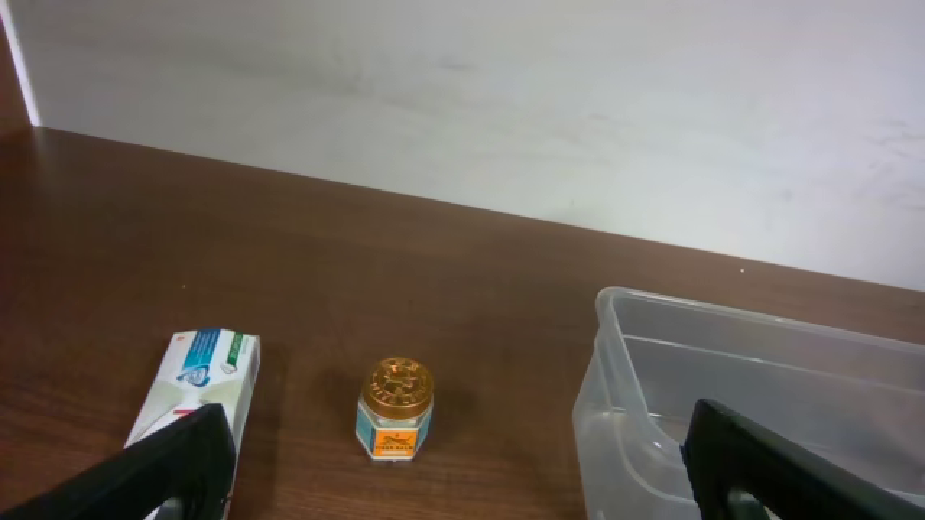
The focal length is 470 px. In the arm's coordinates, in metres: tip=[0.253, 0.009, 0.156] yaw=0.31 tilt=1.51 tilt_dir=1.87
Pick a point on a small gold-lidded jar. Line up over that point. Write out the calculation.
Small gold-lidded jar: at (396, 395)
Going straight down, the gripper lands: below the picture
Error right in the picture: about -0.015 m
Error up in the picture: about 0.120 m
Picture right, in the arm's axes = (cos(yaw), sin(yaw)) = (cos(0.31), sin(0.31)) = (0.952, 0.305)
Picture up, in the arm's axes = (-sin(yaw), cos(yaw)) = (-0.305, 0.952)
Move = error right * picture right + error up * picture up = -0.015 * (0.952, 0.305) + 0.120 * (-0.305, 0.952) = (-0.051, 0.110) m
New position = tip + move = (0.253, 0.009) + (-0.051, 0.110) = (0.202, 0.119) m
Length of the move = sqrt((-0.051)^2 + 0.110^2) = 0.121 m
Already lined up (within 0.02 m)? 0.121 >= 0.02, so no
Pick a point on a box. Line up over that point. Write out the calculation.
Box: at (210, 366)
Going straight down, the gripper lands: below the picture
Error right in the picture: about -0.125 m
Error up in the picture: about 0.141 m
Picture right, in the arm's axes = (cos(yaw), sin(yaw)) = (cos(0.31), sin(0.31)) = (0.952, 0.305)
Picture up, in the arm's axes = (-sin(yaw), cos(yaw)) = (-0.305, 0.952)
Move = error right * picture right + error up * picture up = -0.125 * (0.952, 0.305) + 0.141 * (-0.305, 0.952) = (-0.162, 0.096) m
New position = tip + move = (0.253, 0.009) + (-0.162, 0.096) = (0.091, 0.105) m
Length of the move = sqrt((-0.162)^2 + 0.096^2) = 0.188 m
Already lined up (within 0.02 m)? 0.188 >= 0.02, so no
